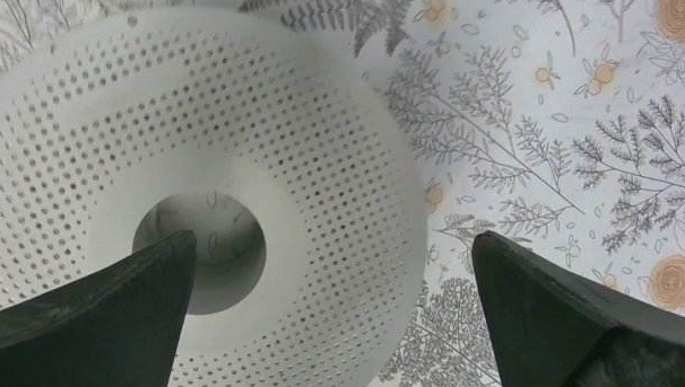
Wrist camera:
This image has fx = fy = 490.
(1) Depth estimate for the white perforated disc seen at (192,120), please. Tell me briefly.
Solution: Somewhere near 19.3cm.
(2) Any idea how far the spot at (293,375) is from the spot at (127,227)? Tell me briefly.
Solution: I'd say 9.8cm.
(3) Which lies at a shorter distance from the camera: the spot at (345,207) or the spot at (208,205)? Tell me briefly.
Solution: The spot at (345,207) is nearer the lens.
(4) depth from camera for the spot at (633,344)
Tell me briefly.
Solution: The depth is 7.1cm.
(5) what is distance of the spot at (293,375) to the camera
Tell me briefly.
Solution: 22.4cm.
(6) camera-to-spot at (551,160) minus camera-to-spot at (127,227)? Tell me briefly.
Solution: Close to 10.8cm.
